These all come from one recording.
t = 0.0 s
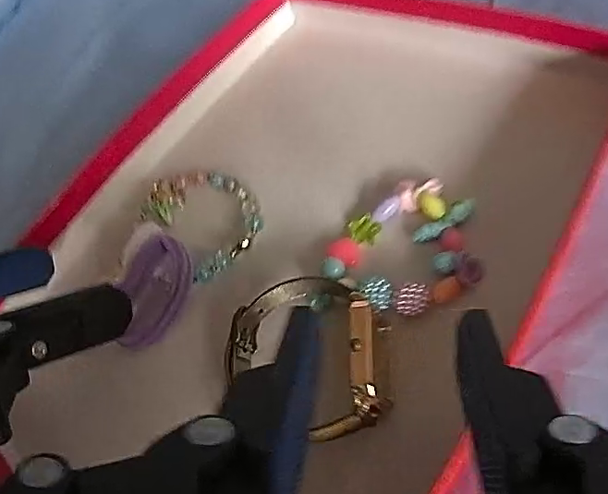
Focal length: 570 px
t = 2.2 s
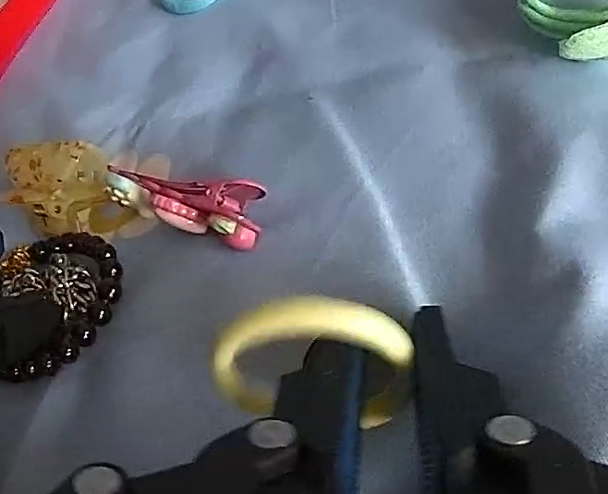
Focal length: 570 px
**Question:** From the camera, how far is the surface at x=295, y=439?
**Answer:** 3.2 in.

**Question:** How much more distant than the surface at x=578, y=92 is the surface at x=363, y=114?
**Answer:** 1.0 in.

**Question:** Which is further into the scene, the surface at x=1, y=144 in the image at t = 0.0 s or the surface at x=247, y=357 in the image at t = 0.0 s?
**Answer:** The surface at x=1, y=144 in the image at t = 0.0 s.

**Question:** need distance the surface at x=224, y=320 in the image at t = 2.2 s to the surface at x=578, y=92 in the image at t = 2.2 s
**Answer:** 4.5 in.

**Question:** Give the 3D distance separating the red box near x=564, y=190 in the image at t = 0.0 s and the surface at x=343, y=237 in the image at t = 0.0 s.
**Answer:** 3.4 in.

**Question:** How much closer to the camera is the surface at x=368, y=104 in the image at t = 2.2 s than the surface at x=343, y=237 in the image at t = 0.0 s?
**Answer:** 2.1 in.

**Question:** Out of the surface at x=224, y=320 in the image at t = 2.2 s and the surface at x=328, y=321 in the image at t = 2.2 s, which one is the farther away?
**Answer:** The surface at x=224, y=320 in the image at t = 2.2 s.

